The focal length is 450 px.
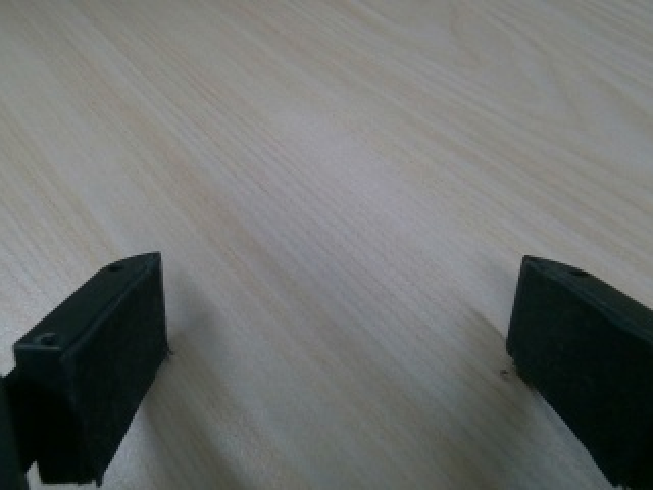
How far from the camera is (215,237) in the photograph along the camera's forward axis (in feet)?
0.376

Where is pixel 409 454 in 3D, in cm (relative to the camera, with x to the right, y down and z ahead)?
(1.7, 4.3, 9.3)

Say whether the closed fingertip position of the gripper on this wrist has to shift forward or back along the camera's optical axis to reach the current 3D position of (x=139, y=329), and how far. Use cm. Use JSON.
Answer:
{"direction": "back", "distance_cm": 3.8}

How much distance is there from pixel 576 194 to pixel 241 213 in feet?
0.306

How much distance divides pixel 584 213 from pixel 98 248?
13.0 cm

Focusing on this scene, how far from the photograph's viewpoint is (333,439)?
0.305 feet

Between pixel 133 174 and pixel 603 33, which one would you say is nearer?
pixel 133 174

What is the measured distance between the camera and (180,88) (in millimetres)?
140

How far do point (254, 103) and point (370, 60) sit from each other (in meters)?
0.044

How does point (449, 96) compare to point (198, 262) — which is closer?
point (198, 262)

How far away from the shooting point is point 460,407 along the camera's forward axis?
0.322 ft

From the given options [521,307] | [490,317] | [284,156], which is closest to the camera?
[521,307]

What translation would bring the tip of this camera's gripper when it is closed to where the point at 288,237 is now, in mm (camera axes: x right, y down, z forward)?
(-10, -8, 3)

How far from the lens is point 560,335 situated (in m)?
0.078

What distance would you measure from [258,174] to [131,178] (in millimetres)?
36

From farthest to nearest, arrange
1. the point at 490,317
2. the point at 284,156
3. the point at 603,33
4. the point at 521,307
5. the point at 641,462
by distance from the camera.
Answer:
the point at 603,33, the point at 284,156, the point at 490,317, the point at 521,307, the point at 641,462

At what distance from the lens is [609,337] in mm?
69

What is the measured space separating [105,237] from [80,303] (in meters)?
0.052

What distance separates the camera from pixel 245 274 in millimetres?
110

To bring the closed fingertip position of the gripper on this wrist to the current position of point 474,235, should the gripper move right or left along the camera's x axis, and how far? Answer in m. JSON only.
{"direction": "right", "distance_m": 0.038}

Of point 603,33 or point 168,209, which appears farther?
point 603,33

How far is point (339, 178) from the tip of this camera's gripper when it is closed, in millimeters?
29

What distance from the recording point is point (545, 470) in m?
0.093

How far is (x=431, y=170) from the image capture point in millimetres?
130

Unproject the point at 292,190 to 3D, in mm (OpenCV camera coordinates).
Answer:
(-10, -15, 123)

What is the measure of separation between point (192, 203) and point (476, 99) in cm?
9.5

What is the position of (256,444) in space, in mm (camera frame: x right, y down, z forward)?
(-15, 42, 92)
